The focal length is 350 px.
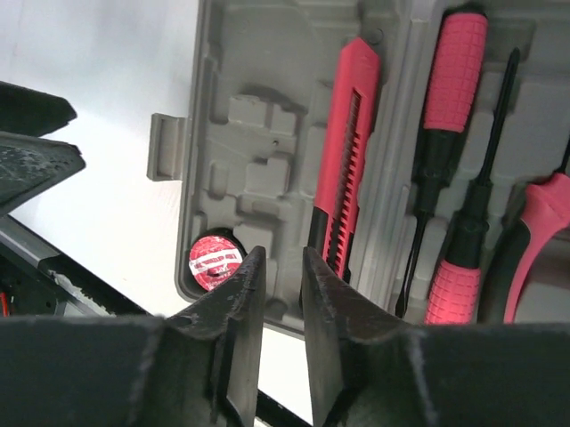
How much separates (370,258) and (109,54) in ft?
0.782

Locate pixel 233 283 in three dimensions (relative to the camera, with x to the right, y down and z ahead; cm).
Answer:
(-1.6, 2.0, 10.1)

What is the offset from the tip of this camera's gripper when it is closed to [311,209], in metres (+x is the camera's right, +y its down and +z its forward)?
(0.016, -0.019, 0.061)

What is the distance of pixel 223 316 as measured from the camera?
0.256 feet

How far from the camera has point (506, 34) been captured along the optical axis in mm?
165

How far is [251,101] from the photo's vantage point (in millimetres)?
202

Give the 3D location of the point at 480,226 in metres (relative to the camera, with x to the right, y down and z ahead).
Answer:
(0.095, 0.006, 0.171)

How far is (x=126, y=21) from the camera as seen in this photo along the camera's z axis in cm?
24.8

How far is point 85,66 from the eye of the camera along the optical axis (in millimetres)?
267

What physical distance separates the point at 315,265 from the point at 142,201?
0.196 m

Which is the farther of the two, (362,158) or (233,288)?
(362,158)

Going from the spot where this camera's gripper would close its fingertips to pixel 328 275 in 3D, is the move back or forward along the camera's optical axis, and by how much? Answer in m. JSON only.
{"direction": "back", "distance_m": 0.041}

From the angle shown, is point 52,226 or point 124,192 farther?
point 52,226

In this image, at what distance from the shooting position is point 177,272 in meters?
0.238

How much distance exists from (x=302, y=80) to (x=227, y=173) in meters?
0.075

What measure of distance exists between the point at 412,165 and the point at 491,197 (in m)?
0.042

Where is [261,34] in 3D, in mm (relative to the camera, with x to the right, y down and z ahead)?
(-16, -110, 212)

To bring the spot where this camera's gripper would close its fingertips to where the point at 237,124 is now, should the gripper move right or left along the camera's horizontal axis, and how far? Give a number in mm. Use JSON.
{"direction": "left", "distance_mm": 29}

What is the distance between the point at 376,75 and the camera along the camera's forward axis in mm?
182

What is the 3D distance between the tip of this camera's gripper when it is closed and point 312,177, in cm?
6.7

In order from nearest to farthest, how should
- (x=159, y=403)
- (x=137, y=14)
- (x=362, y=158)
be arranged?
(x=159, y=403) → (x=362, y=158) → (x=137, y=14)

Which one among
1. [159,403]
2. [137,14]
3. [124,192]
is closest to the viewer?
[159,403]

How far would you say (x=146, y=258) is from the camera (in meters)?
0.275

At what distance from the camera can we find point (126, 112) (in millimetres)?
260

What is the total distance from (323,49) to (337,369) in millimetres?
190

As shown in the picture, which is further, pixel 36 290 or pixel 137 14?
pixel 36 290

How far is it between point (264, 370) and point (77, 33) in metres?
0.292
